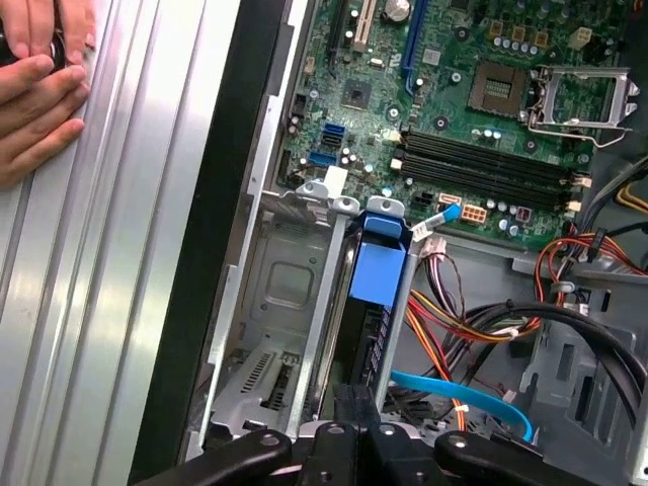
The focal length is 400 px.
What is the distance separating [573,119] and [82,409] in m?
0.47

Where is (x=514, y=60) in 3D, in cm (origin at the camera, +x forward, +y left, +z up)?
(32.0, -15.4, 15.2)

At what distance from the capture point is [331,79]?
0.32 m

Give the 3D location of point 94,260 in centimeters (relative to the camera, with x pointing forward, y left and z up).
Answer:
(34.6, 20.0, -1.1)

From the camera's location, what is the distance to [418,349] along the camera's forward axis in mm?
336

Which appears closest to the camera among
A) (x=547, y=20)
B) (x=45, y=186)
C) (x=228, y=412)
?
(x=228, y=412)

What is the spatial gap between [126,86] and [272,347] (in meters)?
0.26

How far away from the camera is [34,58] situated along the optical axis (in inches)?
11.87

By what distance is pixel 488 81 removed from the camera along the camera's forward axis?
12.60 inches

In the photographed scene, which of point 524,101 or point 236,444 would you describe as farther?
point 524,101

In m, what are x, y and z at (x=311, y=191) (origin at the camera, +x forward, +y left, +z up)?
(0.183, 0.006, 0.026)

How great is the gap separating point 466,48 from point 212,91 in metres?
0.21

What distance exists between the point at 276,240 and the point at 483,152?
0.18 m

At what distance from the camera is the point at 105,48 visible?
344 mm

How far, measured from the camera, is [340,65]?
32.3 cm

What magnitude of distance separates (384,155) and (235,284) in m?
0.19

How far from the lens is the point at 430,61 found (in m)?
0.32

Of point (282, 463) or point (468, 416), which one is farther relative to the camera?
point (468, 416)

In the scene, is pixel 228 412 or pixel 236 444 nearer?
pixel 236 444

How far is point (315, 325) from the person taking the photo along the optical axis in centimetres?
18.9

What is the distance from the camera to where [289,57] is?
17.5 centimetres

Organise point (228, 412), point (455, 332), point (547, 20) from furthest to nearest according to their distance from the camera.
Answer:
point (547, 20) > point (455, 332) > point (228, 412)

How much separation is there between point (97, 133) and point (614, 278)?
0.41 m
